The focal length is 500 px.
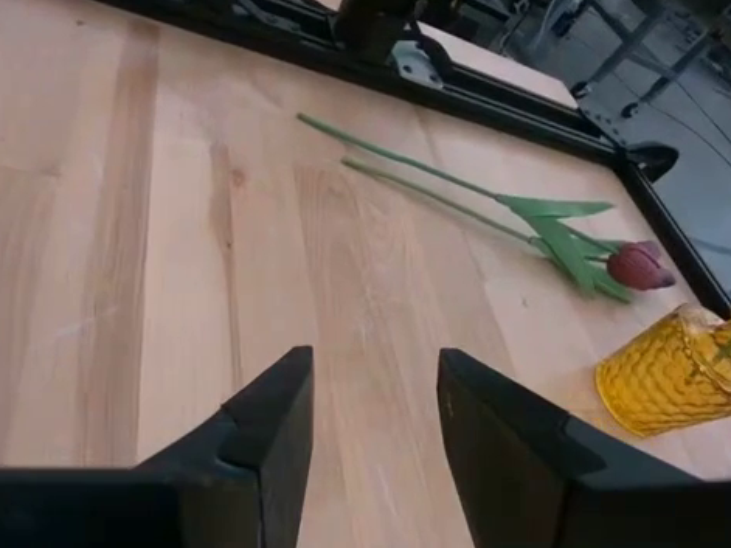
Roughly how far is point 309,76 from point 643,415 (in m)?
0.358

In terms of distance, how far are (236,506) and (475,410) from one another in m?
0.047

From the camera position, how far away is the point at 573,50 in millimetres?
3790

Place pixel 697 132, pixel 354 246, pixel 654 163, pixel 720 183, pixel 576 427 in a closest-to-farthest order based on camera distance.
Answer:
pixel 576 427 → pixel 354 246 → pixel 654 163 → pixel 720 183 → pixel 697 132

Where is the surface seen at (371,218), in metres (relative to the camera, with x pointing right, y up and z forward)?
(0.003, 0.039, 0.354)

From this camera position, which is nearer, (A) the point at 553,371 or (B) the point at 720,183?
(A) the point at 553,371

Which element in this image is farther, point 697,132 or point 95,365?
point 697,132

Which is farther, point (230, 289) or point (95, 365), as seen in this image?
point (230, 289)

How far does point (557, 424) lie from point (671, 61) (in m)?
4.440

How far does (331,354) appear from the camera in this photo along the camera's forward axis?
0.888ft

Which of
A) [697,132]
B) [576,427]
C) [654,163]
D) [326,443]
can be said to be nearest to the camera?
[576,427]

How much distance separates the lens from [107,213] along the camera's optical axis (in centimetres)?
25.1

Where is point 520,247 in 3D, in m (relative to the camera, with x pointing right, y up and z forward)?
(0.128, 0.022, 0.427)

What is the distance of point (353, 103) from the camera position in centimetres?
42.9

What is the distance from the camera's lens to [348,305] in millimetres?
298

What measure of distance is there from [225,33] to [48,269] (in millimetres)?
255

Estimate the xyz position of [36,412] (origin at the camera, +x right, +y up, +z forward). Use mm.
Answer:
(-129, -54, 185)

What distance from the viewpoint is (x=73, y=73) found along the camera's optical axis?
295 millimetres

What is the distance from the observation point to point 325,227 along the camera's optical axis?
1.068 feet

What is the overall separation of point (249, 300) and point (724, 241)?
362.5cm

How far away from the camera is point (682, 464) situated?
363 millimetres

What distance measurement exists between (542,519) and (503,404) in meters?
0.018

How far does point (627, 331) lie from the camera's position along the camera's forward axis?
43.3 cm
